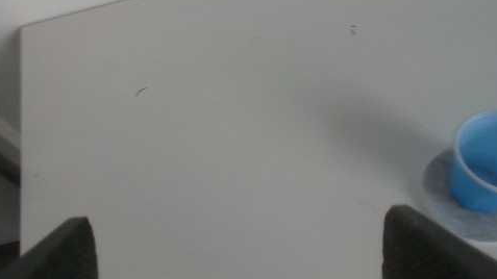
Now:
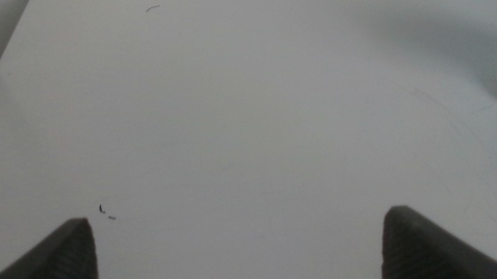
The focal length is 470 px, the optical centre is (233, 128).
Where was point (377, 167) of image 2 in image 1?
out of view
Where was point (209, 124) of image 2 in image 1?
[214, 240]
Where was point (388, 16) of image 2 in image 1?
[342, 112]
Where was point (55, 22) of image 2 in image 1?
[56, 109]
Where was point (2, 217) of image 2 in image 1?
out of view
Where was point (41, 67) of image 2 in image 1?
[60, 170]
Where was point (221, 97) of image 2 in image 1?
[218, 209]
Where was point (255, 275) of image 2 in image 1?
out of view
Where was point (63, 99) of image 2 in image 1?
[90, 211]
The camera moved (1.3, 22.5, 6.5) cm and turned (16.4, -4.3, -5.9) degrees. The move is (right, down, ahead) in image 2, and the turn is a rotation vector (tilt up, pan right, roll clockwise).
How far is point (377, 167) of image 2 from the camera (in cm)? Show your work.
Match in image 1: out of view, so can't triangulate
Depth ≈ 27.3 cm
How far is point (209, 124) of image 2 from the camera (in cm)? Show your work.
Match in image 1: (214, 240)
Lens distortion: small
Corrected for the turn = (214, 240) rotated by (-16.4, 4.3, 5.9) degrees = (229, 396)
Parallax in y = 396 - 124 = 272 px
Pixels from centre = 396 - 128 = 268 px
Depth = (focal length * move down - pixels from centre * move ahead) / parallax = (470 * 22.5 - 268 * 6.5) / 272 = (10575 - 1742) / 272 = 8833 / 272 = 32.5 cm
